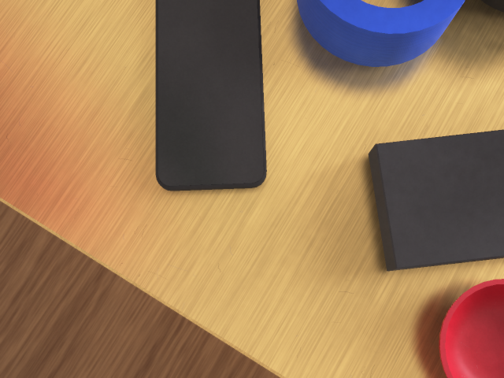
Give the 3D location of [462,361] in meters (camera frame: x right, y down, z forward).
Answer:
(0.128, 0.104, 0.338)

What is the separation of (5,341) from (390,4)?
0.882 metres

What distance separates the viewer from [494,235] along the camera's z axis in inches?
13.10

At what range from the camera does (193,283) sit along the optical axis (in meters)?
0.354

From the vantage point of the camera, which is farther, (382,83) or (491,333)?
(382,83)

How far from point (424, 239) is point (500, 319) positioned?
0.072 m

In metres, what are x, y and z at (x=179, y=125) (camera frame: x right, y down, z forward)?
(-0.047, -0.042, 0.367)

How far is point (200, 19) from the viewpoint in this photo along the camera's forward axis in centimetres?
38.2

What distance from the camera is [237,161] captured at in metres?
0.361

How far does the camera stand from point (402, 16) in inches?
13.26

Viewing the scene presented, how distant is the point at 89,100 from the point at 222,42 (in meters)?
0.099

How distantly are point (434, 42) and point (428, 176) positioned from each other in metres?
0.102

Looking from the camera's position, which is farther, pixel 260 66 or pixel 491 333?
pixel 260 66

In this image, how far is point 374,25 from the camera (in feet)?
1.102

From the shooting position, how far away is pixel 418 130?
14.66 inches

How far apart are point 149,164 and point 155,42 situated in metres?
0.087

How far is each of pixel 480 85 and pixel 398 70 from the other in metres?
0.056

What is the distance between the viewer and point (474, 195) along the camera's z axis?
0.338 metres

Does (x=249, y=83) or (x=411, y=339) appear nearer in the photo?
(x=411, y=339)

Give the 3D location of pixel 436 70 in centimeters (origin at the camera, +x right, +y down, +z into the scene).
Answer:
(12.6, -8.1, 38.1)

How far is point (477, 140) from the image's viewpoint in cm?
34.5
